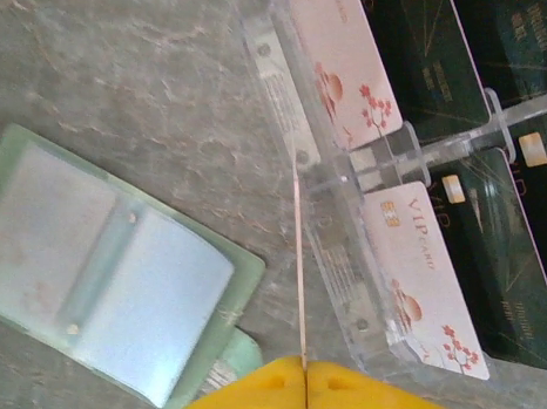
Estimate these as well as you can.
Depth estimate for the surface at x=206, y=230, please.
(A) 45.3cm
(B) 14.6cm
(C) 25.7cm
(C)
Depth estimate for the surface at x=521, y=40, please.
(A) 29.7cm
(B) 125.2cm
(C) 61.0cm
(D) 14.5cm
(D)
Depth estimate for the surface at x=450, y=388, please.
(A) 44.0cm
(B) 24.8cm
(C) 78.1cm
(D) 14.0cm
(B)
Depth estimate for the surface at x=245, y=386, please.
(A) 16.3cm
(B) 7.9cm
(B)
